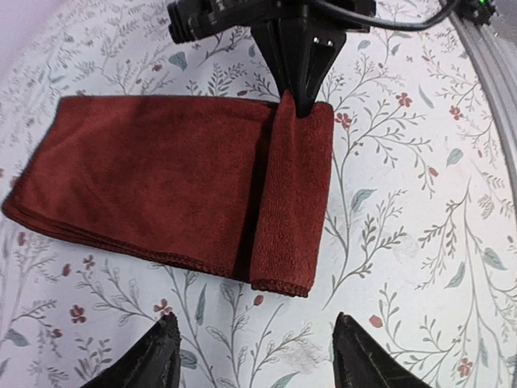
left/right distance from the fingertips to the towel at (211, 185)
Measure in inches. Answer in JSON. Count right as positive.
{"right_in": -1.3}

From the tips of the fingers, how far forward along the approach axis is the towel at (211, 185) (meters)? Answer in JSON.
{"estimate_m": 0.117}

